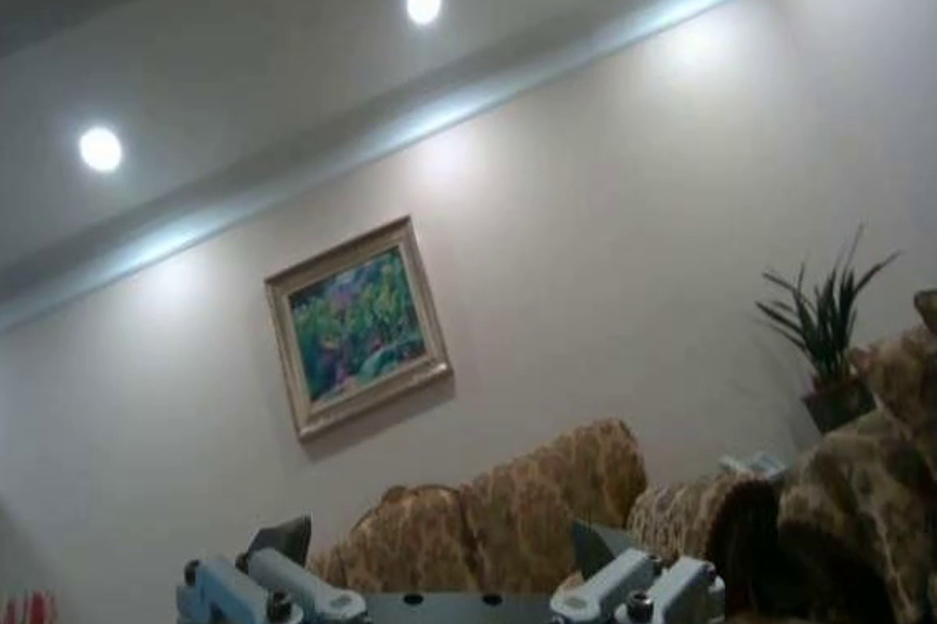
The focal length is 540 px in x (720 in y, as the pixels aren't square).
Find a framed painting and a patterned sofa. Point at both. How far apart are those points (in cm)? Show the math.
Framed painting: at (358, 325), depth ≈ 278.4 cm
Patterned sofa: at (499, 515), depth ≈ 225.7 cm
Difference in the image plane ≈ 89.5 cm
Depth difference = 278.4 − 225.7 = 52.7 cm
Total distance = √(difference in the image plane² + depth difference²) = √(89.5² + 52.7²) = 103.9 cm
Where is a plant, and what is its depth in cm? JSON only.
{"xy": [821, 323], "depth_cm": 238.9}
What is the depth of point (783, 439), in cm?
256.9
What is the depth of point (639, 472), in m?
2.256
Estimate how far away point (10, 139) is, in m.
2.338
